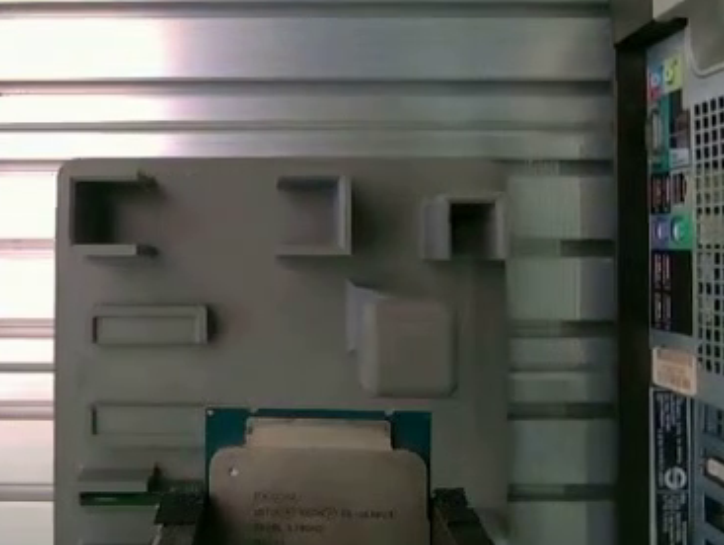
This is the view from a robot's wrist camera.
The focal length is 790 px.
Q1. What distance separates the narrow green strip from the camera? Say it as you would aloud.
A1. Thirty-five centimetres

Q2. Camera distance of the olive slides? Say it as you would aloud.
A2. Not found

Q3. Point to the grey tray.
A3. (275, 328)

